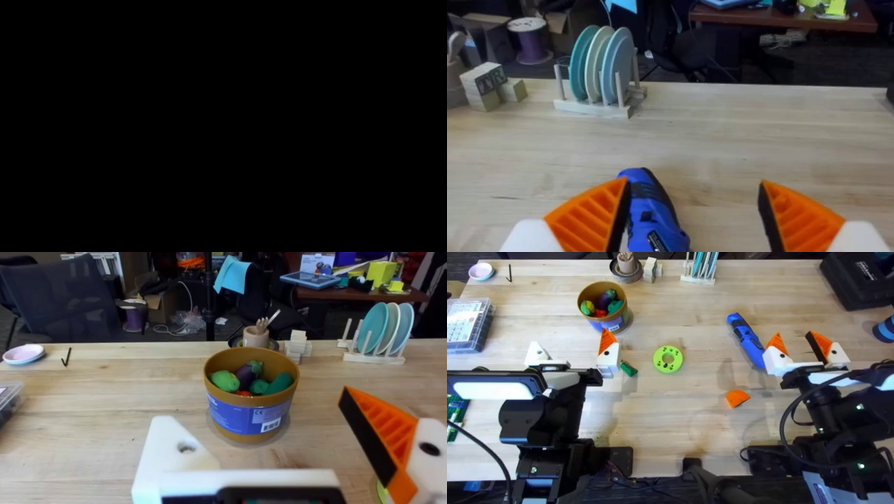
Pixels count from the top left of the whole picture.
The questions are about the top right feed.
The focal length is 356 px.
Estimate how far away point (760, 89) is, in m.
0.597
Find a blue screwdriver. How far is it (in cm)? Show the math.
Pixel: (660, 243)
Opposite edges: (627, 247), (684, 231)
Size in pixels = sqrt((684 - 627)^2 + (247 - 231)^2) = 59 px
Real size: about 5.3 cm
Depth = focal length * real size / size in pixels = 356 * 5.3 / 59 = 32.0 cm
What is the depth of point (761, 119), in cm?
52.9
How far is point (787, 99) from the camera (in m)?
0.570
